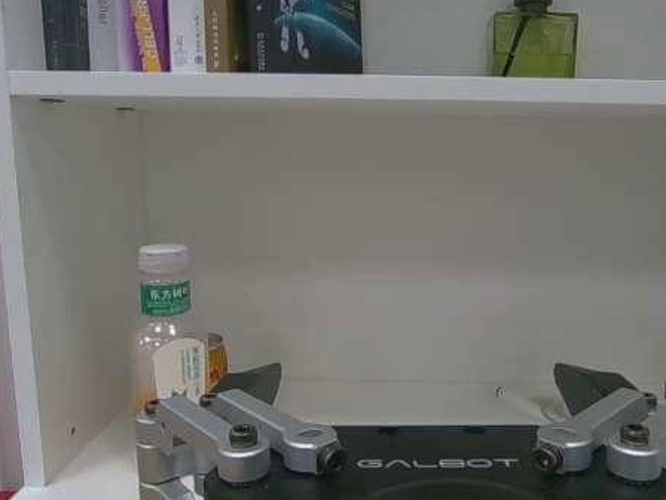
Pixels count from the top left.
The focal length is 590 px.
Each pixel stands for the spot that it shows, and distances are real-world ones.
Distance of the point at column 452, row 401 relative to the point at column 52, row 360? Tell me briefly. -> Around 15.8 in, point to point.
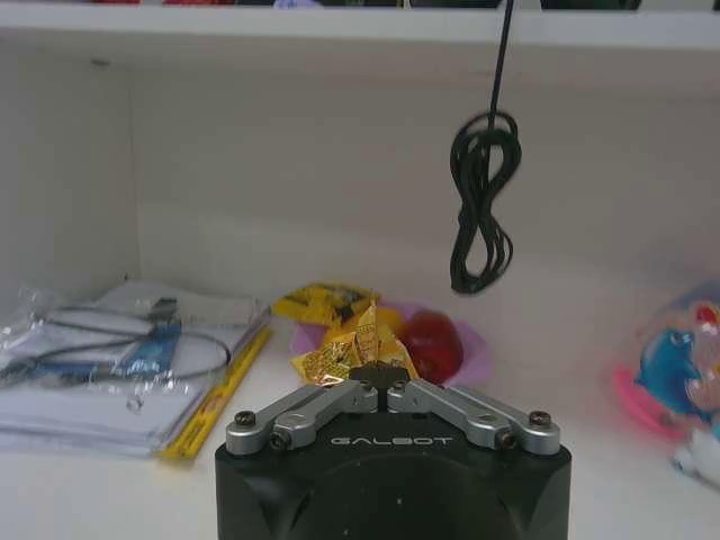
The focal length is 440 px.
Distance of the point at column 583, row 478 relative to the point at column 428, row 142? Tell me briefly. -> Around 14.7 in, point to point.
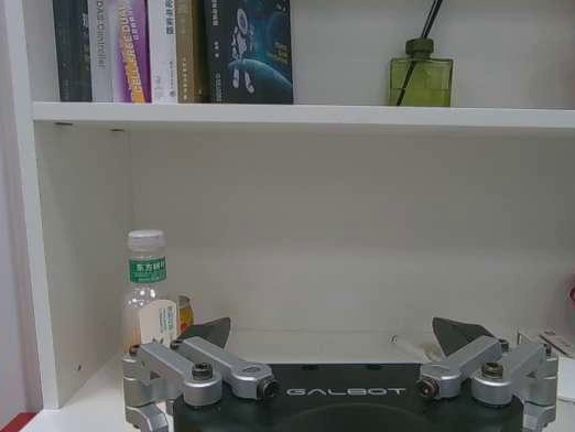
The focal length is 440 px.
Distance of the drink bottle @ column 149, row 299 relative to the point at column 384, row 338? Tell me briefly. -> Around 14.6 in, point to point.
